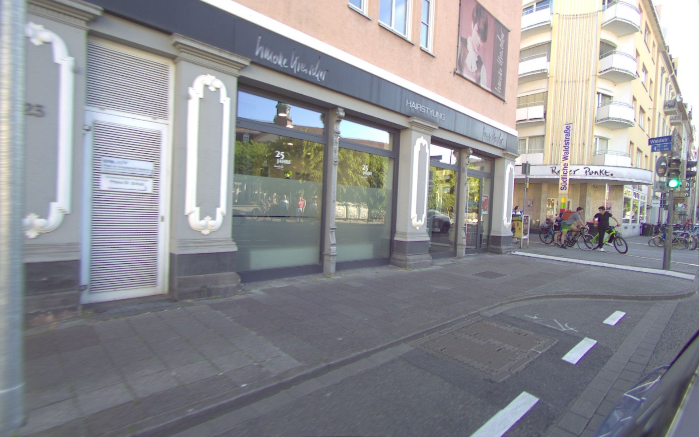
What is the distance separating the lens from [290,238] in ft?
21.0

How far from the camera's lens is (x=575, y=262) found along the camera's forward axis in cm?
1028

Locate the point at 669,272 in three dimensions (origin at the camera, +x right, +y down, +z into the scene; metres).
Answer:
(8.49, 1.47, 9.44)

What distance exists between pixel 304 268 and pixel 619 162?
25.4m

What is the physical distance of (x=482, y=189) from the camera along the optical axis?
1112 centimetres

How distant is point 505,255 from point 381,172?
5123 mm

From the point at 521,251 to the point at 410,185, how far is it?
6.13 m

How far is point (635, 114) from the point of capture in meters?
23.9

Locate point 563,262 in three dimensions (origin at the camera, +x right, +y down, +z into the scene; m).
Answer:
(6.21, 1.30, 10.24)

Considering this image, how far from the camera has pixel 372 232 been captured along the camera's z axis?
7.97 m

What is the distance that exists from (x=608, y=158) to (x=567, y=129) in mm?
5844

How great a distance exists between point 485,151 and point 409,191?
434cm

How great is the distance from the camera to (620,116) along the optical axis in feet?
82.6

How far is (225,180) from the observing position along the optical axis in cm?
2074

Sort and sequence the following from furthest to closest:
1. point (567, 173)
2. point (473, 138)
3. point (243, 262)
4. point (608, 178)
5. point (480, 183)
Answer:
point (608, 178) → point (567, 173) → point (480, 183) → point (473, 138) → point (243, 262)

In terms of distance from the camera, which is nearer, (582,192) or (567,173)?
(567,173)

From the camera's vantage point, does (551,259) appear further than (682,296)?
Yes

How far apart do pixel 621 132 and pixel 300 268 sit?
2810cm

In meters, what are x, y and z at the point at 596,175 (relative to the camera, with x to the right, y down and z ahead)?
(15.32, -2.30, 22.04)

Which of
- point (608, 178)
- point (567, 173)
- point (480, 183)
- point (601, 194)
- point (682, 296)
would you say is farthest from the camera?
point (601, 194)

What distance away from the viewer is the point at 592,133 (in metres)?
24.2

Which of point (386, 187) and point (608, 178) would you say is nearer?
point (386, 187)

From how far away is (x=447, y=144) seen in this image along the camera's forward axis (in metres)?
9.60
